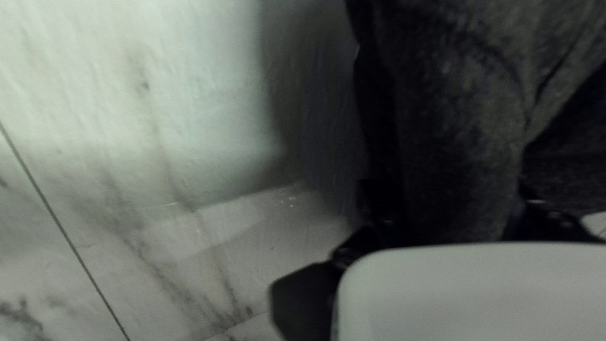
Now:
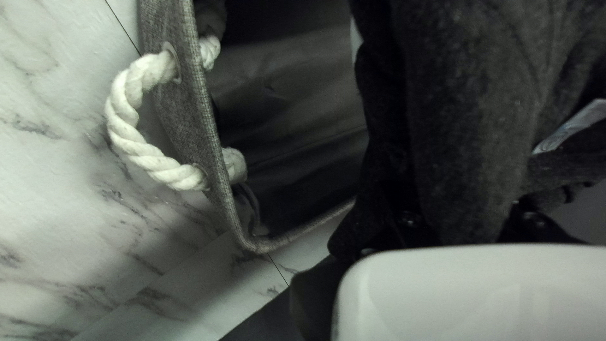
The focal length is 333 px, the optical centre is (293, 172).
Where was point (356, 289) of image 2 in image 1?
on the gripper
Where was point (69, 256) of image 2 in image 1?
out of view
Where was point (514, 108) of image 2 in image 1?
moved
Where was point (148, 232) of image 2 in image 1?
out of view
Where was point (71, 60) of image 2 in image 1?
out of view
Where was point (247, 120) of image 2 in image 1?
out of view
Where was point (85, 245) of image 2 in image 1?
out of view
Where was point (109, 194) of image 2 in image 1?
out of view
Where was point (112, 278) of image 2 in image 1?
out of view
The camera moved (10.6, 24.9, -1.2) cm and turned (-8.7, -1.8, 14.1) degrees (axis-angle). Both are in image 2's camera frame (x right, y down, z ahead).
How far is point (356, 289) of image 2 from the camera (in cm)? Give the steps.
In image 1: it moves with the camera, so can't triangulate
Depth by eye ~ 7.2 cm
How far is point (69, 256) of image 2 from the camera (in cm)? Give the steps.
In image 1: out of view, so can't triangulate
Depth by eye ~ 29.5 cm
